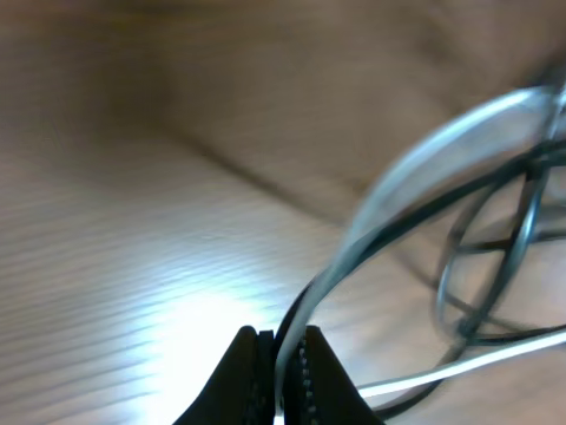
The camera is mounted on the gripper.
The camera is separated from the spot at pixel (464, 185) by 22.3 centimeters.
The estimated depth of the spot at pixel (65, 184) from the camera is 16.7 centimeters.
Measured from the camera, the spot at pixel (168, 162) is 17.8 centimeters away.
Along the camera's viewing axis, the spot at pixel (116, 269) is 17.7 centimeters out.
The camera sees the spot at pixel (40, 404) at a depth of 17.5 centimeters.
